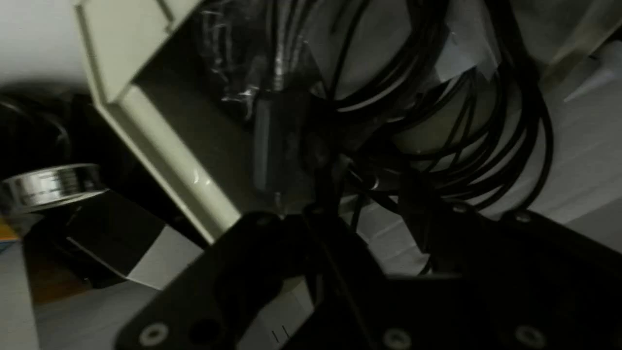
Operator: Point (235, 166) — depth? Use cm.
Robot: 20.4 centimetres
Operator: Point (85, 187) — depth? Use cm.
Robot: 28.2 centimetres
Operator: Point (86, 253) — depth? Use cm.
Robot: 34.7 centimetres
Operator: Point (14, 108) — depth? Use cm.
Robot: 24.2 centimetres
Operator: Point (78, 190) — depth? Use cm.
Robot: 27.8 centimetres
